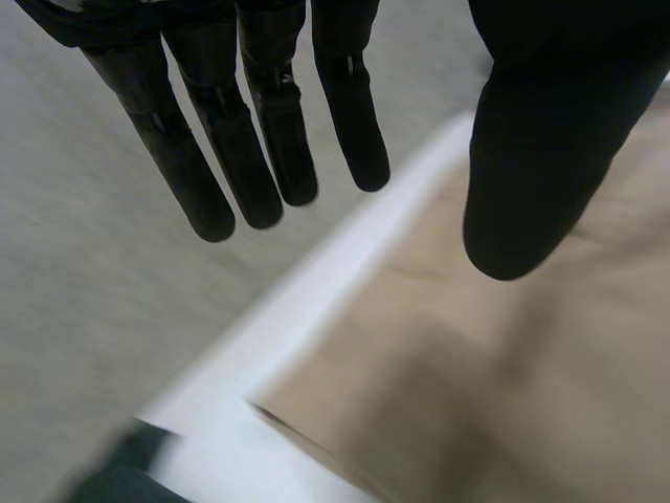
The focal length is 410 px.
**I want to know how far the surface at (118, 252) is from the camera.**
62 centimeters

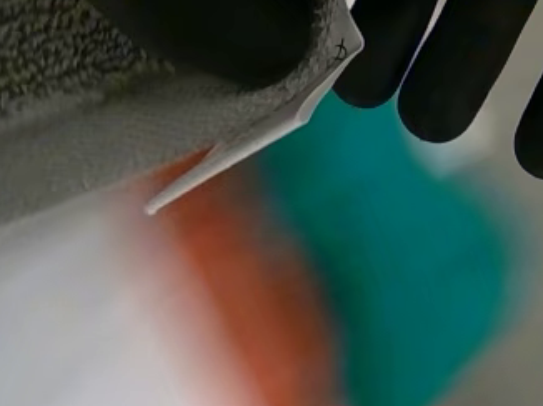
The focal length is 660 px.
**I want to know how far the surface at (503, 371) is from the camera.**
85 centimeters

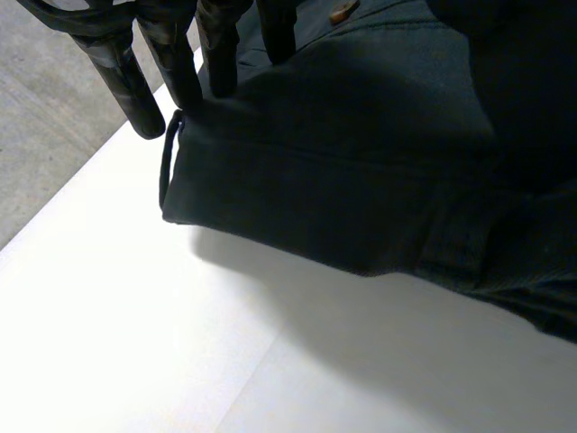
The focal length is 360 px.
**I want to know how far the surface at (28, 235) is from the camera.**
46 centimeters

